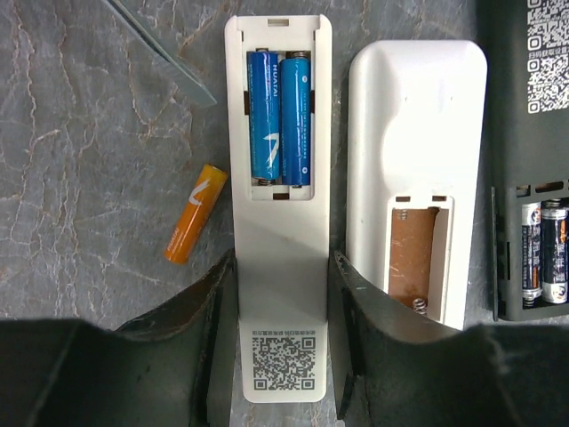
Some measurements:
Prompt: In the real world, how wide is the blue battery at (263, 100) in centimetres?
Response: About 1.1 centimetres

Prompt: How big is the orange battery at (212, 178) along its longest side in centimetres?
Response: About 4.3 centimetres

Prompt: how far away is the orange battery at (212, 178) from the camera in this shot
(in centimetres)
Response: About 13.5 centimetres

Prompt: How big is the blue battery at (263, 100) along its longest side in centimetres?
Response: About 4.5 centimetres

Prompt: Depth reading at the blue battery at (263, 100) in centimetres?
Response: About 11.9 centimetres

